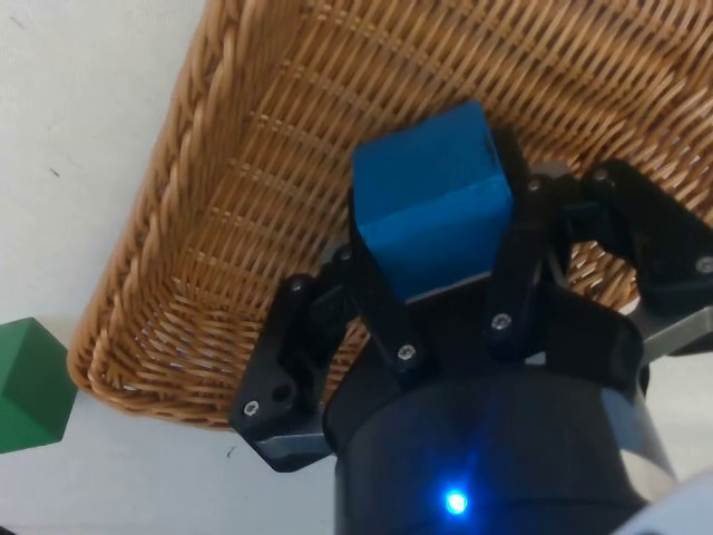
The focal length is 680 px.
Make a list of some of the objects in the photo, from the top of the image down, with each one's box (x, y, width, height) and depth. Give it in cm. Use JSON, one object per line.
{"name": "brown wicker basket", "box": [70, 0, 643, 428], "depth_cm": 28.7}
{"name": "green cube", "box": [0, 318, 77, 136], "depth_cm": 36.0}

